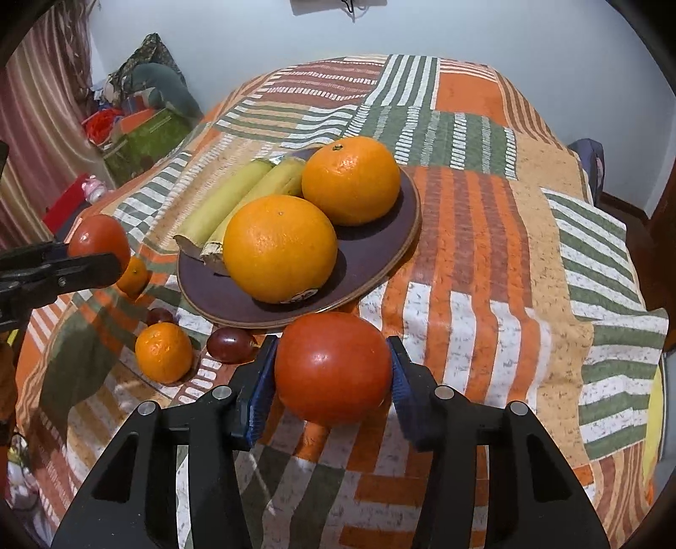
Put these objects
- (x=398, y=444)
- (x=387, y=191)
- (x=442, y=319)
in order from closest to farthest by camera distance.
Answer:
(x=398, y=444), (x=442, y=319), (x=387, y=191)

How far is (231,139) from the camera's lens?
30.4 cm

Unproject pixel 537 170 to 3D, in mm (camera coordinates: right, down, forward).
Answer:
(260, -137, 228)

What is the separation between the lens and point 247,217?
5.20 inches

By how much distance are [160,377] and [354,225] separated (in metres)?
0.154

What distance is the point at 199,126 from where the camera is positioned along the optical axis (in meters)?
0.424

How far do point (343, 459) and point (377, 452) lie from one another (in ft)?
0.047

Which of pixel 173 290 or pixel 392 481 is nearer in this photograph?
pixel 392 481

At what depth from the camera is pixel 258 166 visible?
20.9 centimetres

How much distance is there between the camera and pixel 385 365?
9.0 centimetres

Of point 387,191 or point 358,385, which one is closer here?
point 358,385

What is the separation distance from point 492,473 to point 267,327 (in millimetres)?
120

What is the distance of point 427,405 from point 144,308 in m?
0.211

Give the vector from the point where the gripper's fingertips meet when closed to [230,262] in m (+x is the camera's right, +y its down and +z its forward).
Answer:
(-0.054, -0.046, 0.003)

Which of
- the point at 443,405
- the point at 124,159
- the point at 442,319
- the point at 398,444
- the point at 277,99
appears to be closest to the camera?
the point at 443,405

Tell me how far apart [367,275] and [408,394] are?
72 mm

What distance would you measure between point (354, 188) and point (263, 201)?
0.053m

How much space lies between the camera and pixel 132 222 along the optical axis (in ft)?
0.913

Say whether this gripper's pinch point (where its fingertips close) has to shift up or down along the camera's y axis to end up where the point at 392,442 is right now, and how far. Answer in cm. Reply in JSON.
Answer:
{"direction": "down", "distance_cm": 3.4}

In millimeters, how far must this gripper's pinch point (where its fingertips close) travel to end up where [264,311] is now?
47

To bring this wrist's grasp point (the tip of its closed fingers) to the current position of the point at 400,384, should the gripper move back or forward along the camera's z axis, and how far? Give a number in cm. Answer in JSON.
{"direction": "back", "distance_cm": 4.0}

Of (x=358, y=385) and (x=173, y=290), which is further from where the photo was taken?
(x=173, y=290)

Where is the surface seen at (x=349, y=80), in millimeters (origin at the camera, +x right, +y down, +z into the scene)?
(34, -351, 360)

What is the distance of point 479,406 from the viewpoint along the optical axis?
69mm

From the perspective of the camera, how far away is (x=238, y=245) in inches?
5.03

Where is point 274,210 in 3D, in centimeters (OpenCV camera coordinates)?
(-2.9, -3.6, 13.2)

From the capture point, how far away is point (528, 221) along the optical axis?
14.9cm
